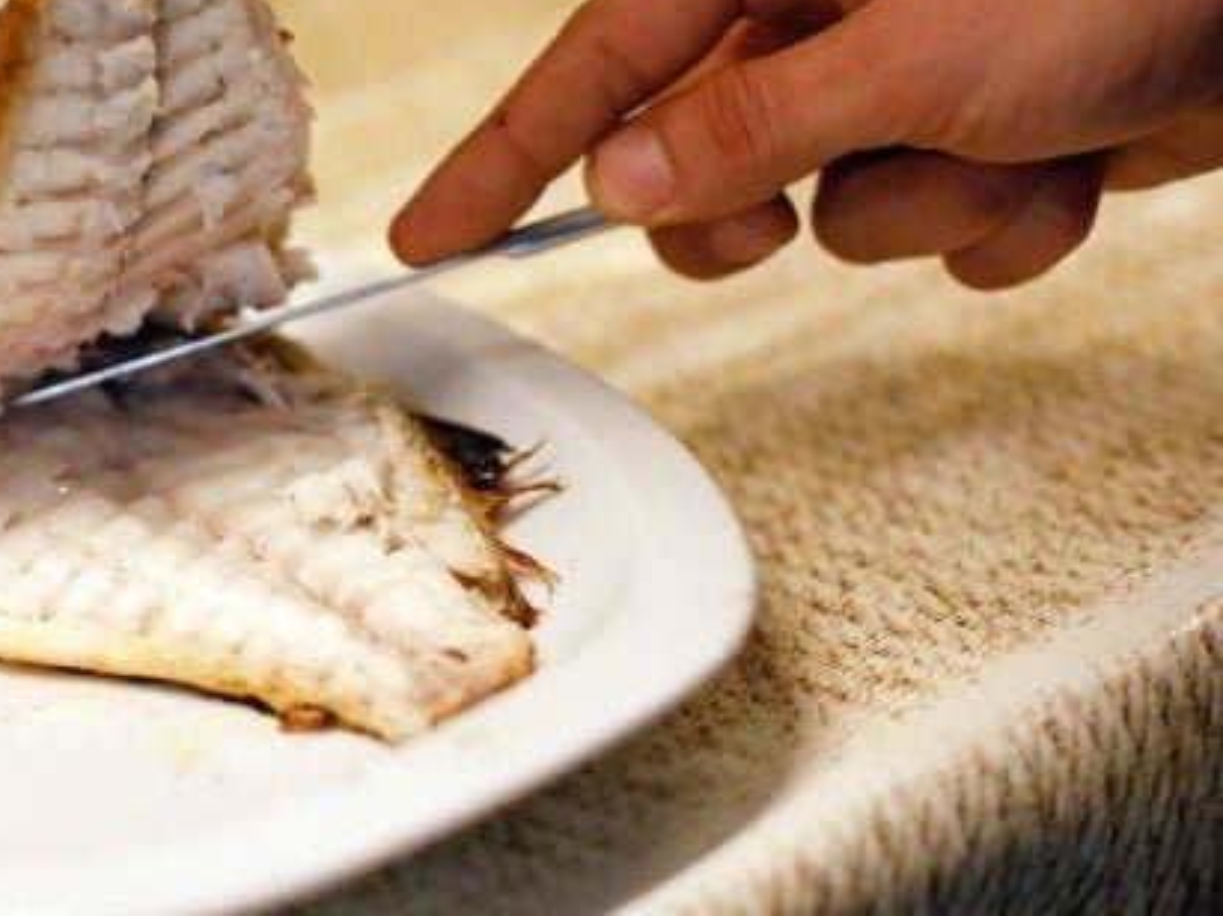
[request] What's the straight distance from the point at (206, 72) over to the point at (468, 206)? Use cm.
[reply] 9.2 centimetres
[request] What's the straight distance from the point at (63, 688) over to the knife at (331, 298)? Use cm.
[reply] 9.3 centimetres
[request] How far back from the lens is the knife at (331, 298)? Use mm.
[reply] The camera is 689 millimetres from the knife at (331, 298).
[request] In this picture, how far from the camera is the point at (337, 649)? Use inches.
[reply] Roughly 24.3 inches.
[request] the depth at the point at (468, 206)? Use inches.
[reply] Depth: 28.0 inches.
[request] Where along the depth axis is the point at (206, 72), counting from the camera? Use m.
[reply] Approximately 0.636 metres.
